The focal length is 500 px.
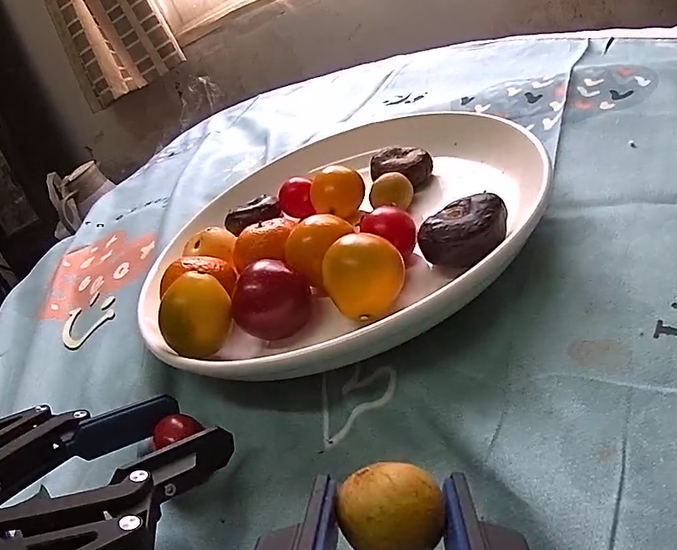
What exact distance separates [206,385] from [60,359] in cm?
18.4

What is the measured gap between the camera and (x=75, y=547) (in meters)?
0.118

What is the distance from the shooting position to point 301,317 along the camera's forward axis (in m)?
0.240

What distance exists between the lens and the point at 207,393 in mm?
256

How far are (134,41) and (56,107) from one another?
59.1 cm

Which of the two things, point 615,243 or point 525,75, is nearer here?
point 615,243

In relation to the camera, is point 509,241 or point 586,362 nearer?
point 586,362

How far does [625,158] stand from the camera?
10.20 inches

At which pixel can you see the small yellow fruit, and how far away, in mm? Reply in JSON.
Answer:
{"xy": [391, 513], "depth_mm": 98}

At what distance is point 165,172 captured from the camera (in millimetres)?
640

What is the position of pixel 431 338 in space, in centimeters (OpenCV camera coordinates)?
(4.1, 2.8, 21.7)

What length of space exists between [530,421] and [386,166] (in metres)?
0.205

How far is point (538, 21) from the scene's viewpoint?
0.910 meters

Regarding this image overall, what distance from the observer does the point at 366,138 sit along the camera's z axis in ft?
1.261

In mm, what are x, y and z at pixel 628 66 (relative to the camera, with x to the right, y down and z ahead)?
(227, -184, 337)

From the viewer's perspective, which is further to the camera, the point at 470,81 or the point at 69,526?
the point at 470,81

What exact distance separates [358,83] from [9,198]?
1537mm

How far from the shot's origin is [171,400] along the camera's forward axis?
22.8 cm
